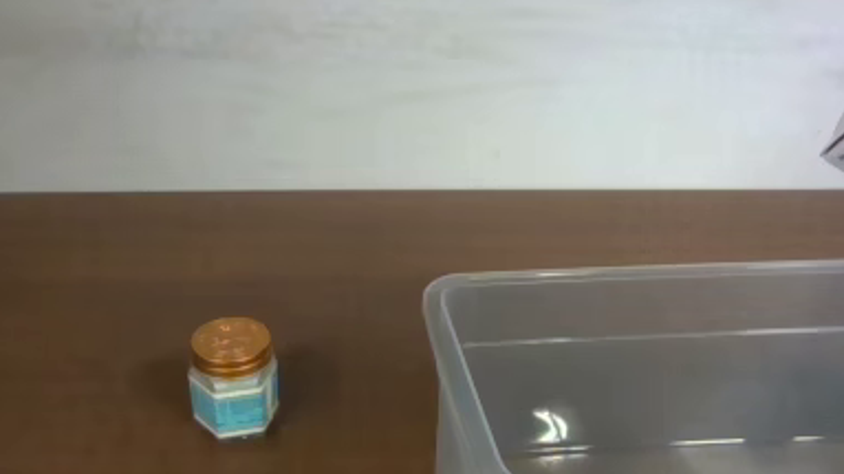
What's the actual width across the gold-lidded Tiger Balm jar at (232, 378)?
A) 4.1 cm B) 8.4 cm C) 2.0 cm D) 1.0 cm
A) 4.1 cm
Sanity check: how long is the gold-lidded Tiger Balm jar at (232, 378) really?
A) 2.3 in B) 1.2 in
A) 2.3 in
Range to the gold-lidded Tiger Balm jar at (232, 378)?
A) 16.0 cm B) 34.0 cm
B) 34.0 cm
